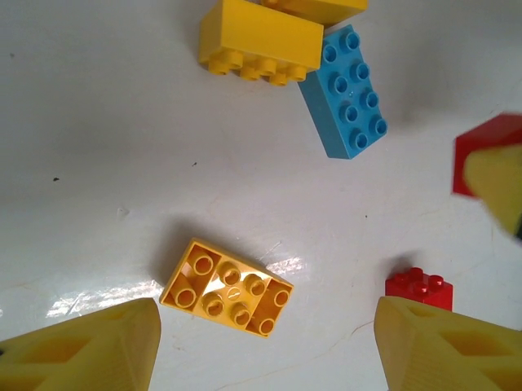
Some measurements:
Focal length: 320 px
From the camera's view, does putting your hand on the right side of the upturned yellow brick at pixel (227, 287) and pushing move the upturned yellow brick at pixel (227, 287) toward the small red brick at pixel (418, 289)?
no
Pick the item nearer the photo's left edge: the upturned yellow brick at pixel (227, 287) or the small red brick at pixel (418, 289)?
the upturned yellow brick
